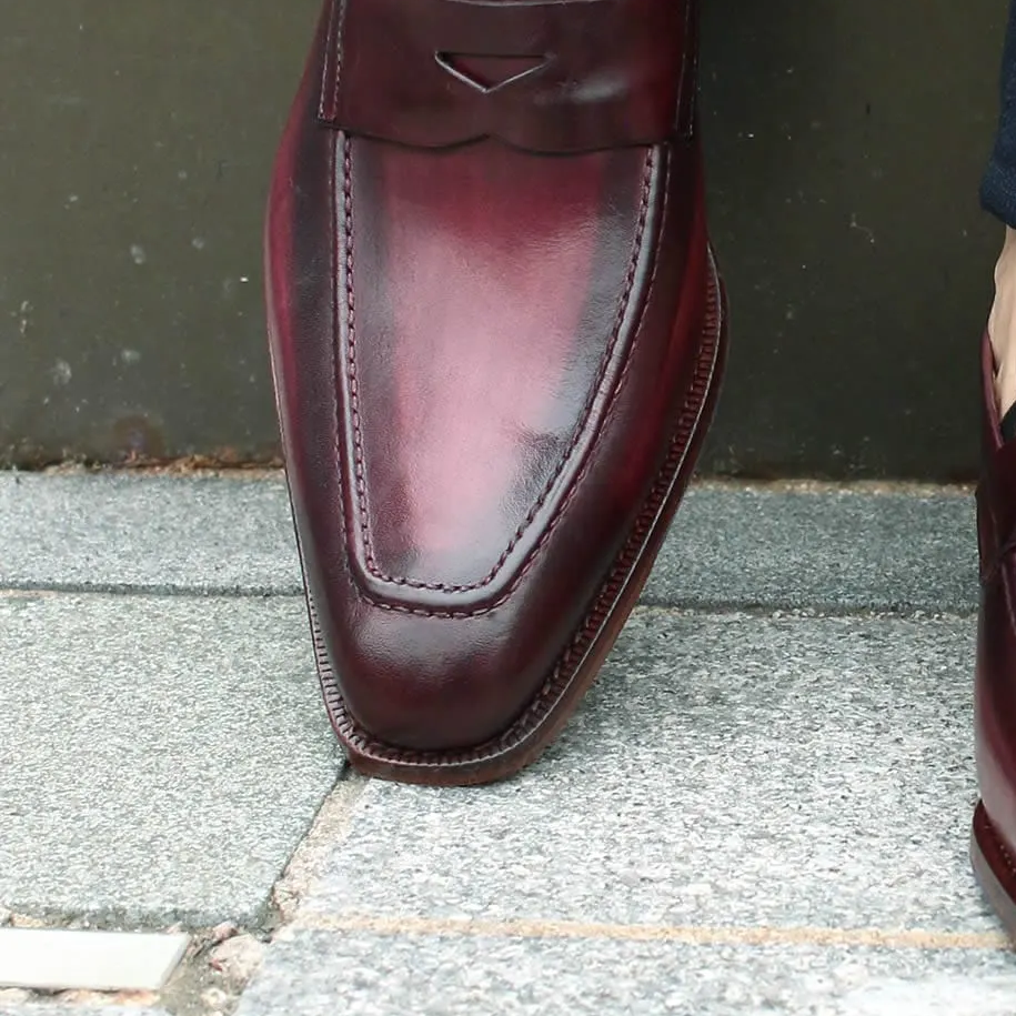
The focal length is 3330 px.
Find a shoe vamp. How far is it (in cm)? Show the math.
Pixel: (476, 342)
Edges: (423, 584), (520, 154)
Apparent size = sqrt((520 - 423)^2 + (584 - 154)^2) = 441 px
True size: about 10.0 cm
Distance = focal length * true size / apparent size = 3330 * 10.0 / 441 = 75.5 cm
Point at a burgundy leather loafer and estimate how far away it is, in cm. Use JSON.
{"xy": [506, 247], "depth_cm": 75.6}
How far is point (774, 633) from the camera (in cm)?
81.8
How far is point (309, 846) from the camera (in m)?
0.720
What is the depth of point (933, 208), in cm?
90.5
